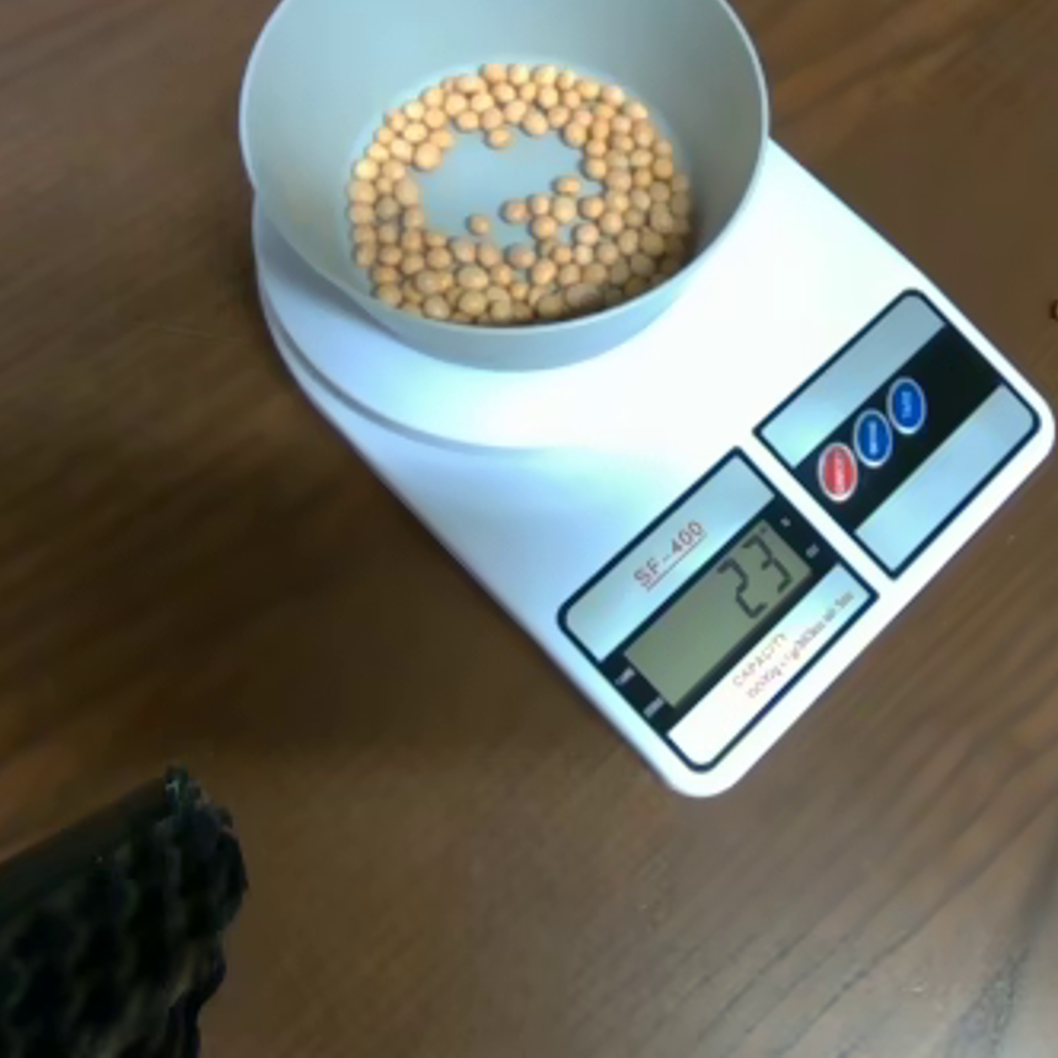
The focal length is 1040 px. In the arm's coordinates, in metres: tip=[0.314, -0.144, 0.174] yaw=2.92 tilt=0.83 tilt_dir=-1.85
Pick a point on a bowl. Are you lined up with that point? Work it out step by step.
Bowl: at (307, 55)
Spot straight below the gripper: (625, 872)
Gap right in the image: about -0.083 m
Gap up in the image: about 0.182 m
Image right, in the arm's axes = (cos(yaw), sin(yaw)) = (cos(2.92), sin(2.92)) = (-0.976, 0.220)
Image up, in the arm's axes = (-sin(yaw), cos(yaw)) = (-0.220, -0.976)
Move = gap right * image right + gap up * image up = -0.083 * (-0.976, 0.220) + 0.182 * (-0.220, -0.976) = (0.041, -0.196) m
Target = tip + move = (0.314, -0.144) + (0.041, -0.196) = (0.355, -0.340) m
Distance to move = sqrt(0.041^2 + (-0.196)^2) = 0.200 m
Lined up (within 0.02 m)? 0.200 >= 0.02, so no
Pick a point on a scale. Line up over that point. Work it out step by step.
Scale: at (489, 485)
Spot straight below the gripper: (625, 872)
Gap right in the image: about -0.039 m
Gap up in the image: about 0.094 m
Image right, in the arm's axes = (cos(yaw), sin(yaw)) = (cos(2.92), sin(2.92)) = (-0.976, 0.220)
Image up, in the arm's axes = (-sin(yaw), cos(yaw)) = (-0.220, -0.976)
Move = gap right * image right + gap up * image up = -0.039 * (-0.976, 0.220) + 0.094 * (-0.220, -0.976) = (0.017, -0.100) m
Target = tip + move = (0.314, -0.144) + (0.017, -0.100) = (0.331, -0.244) m
Distance to move = sqrt(0.017^2 + (-0.100)^2) = 0.101 m
Already lined up (within 0.02 m)? 0.101 >= 0.02, so no
